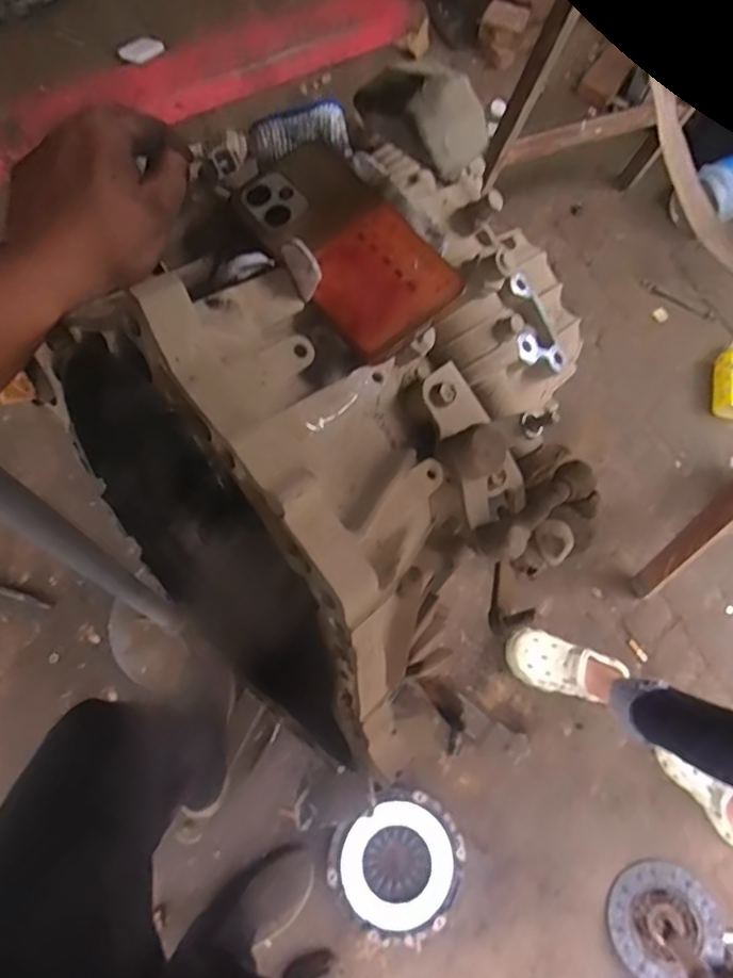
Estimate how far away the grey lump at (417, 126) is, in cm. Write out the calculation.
Edges: (374, 76), (483, 154)
Actual size across the view ≈ 7.1 cm
Apparent size = √((483 - 374)² + (154 - 76)²) = 134 px
Focal length ≈ 630 px
Distance from the camera = focal length · actual size / apparent size = 630 · 7.1 / 134 = 33.4 cm
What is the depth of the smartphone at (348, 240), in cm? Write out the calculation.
Edges: (268, 170), (422, 329)
Actual size across the view ≈ 13.4 cm
Apparent size = √((422 - 268)² + (329 - 170)²) = 221 px
Distance from the camera = focal length · actual size / apparent size = 630 · 13.4 / 221 = 38.2 cm
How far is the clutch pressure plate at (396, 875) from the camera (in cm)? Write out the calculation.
Edges: (394, 786), (394, 944)
Actual size across the view ≈ 30.1 cm
Apparent size = 944 - 786 = 158 px
Distance from the camera = focal length · actual size / apparent size = 630 · 30.1 / 158 = 120.0 cm
